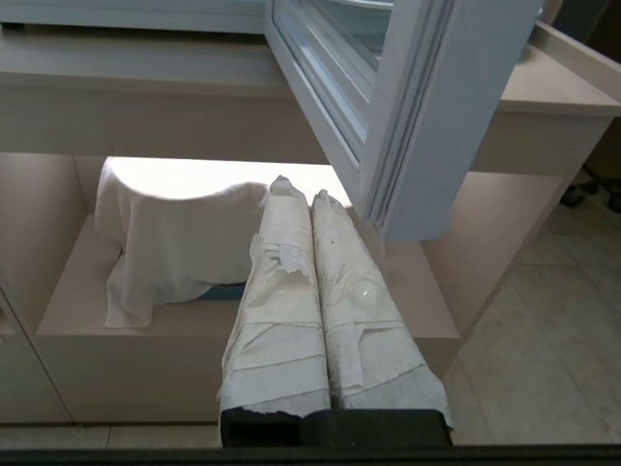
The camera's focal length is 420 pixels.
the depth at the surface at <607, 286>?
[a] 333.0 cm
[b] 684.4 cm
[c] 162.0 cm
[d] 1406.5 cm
c
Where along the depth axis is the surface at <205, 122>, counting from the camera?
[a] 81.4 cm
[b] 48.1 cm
b
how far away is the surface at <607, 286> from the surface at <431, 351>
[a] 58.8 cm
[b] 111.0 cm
b
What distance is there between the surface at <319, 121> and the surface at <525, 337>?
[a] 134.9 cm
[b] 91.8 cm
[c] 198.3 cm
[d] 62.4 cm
a
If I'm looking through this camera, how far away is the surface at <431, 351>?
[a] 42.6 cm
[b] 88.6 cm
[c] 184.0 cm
b
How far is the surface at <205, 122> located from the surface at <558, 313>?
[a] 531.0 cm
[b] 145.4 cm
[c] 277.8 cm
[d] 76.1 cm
b
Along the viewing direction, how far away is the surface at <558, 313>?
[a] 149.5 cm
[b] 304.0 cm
a
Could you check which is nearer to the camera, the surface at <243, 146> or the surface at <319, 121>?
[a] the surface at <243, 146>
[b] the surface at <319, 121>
b
